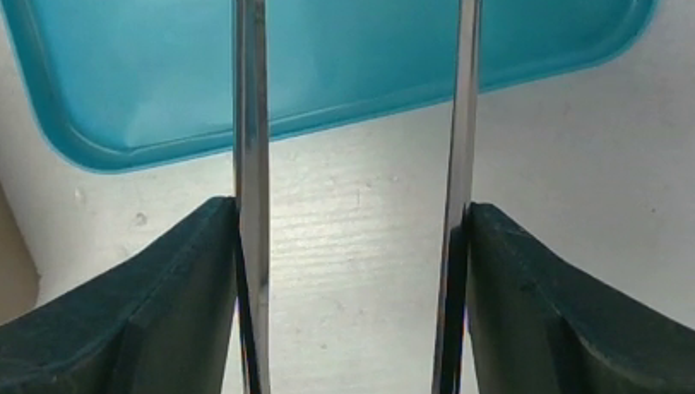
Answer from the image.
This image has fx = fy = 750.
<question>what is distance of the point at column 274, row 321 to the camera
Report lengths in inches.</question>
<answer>I'd estimate 9.7 in.</answer>
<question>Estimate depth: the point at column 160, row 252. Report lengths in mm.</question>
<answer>Depth: 114 mm.</answer>
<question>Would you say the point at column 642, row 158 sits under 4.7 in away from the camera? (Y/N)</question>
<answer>N</answer>
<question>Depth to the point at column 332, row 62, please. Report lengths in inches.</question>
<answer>Somewhere near 8.6 in.</answer>
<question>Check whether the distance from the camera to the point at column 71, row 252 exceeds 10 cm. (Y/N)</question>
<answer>Y</answer>
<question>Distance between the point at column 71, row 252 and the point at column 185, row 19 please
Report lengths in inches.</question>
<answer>They're about 3.4 in apart.</answer>
